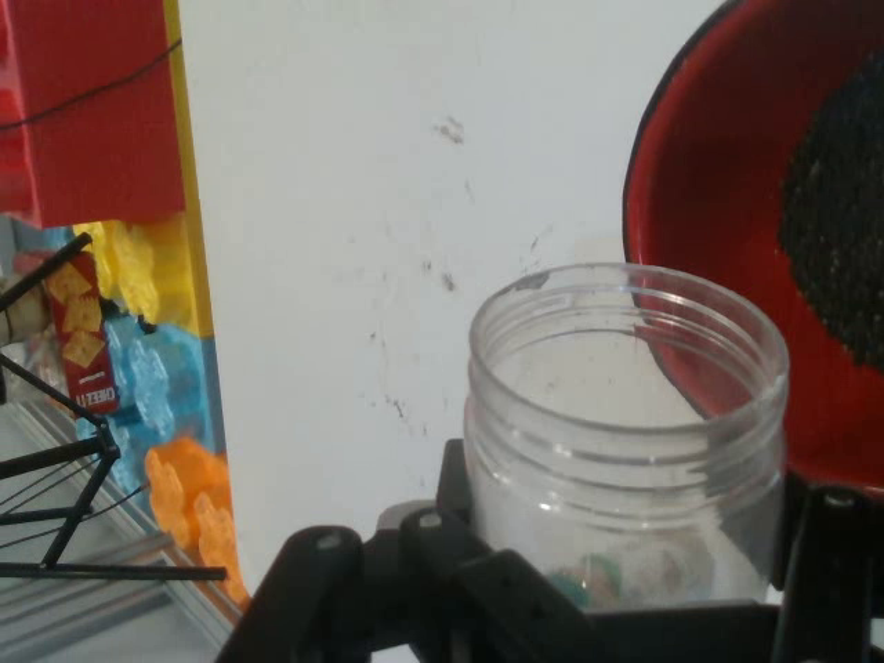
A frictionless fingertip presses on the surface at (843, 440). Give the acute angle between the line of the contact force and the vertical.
74 degrees
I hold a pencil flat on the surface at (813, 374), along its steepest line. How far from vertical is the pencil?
27 degrees
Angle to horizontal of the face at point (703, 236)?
68 degrees
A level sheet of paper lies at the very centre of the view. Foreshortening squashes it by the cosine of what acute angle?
51 degrees
